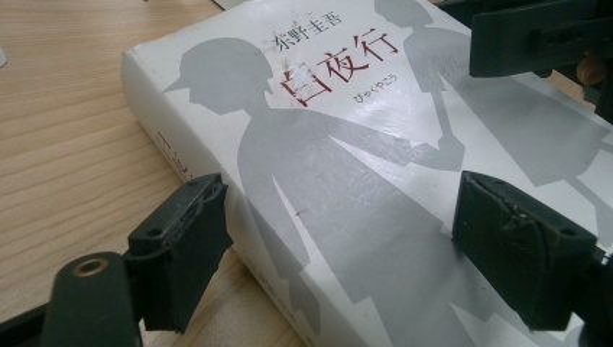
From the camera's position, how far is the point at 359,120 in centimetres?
11.9

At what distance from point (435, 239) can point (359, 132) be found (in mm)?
45

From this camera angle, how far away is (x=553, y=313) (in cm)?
6.3

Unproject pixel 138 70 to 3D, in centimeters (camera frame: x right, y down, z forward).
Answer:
(-6.9, -4.3, 12.8)

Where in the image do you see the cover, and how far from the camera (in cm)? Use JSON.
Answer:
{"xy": [326, 145], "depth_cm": 10.8}

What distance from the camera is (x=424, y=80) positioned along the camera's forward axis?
0.453ft

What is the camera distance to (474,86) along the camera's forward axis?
0.143m

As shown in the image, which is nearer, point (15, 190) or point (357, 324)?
point (357, 324)

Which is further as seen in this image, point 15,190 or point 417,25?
point 417,25

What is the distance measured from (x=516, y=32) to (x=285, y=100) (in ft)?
0.292

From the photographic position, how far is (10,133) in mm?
134

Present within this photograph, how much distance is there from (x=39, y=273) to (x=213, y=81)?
0.301 feet

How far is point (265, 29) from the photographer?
143 mm

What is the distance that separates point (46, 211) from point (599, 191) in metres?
0.207

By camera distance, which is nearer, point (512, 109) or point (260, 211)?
point (260, 211)

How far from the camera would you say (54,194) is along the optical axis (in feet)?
0.408

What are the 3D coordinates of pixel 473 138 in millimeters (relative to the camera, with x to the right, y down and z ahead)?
(65, -14, 122)

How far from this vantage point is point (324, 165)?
4.08 inches
